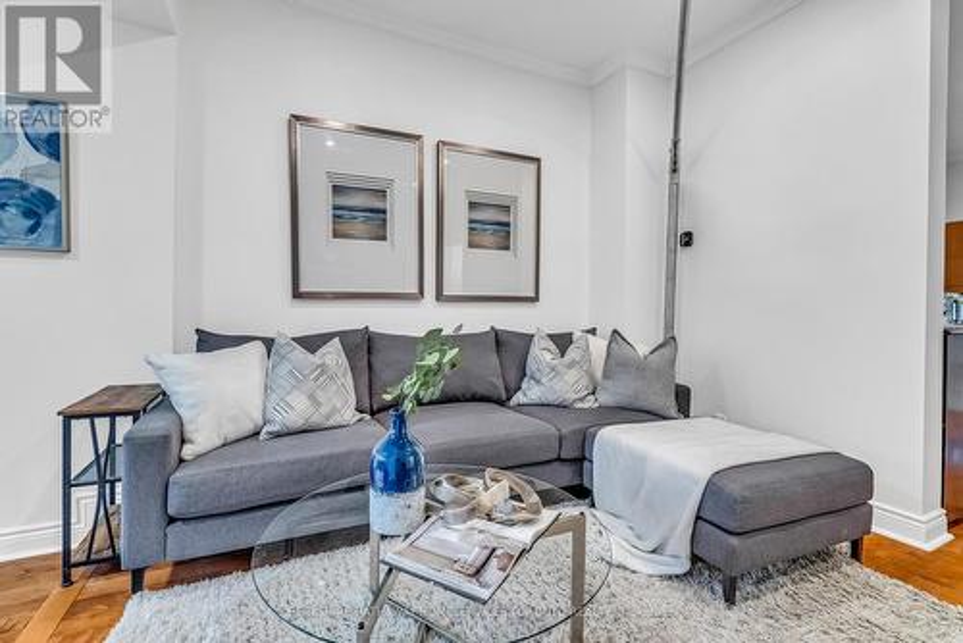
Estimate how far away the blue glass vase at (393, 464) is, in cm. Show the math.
Edges: (399, 407), (395, 536)
Actual size ≈ 34.2 cm
Size in the image = √((399 - 395)² + (536 - 407)²) = 129 px
Focal length ≈ 490 px
Depth = focal length · actual size / size in the image = 490 · 34.2 / 129 = 129.9 cm
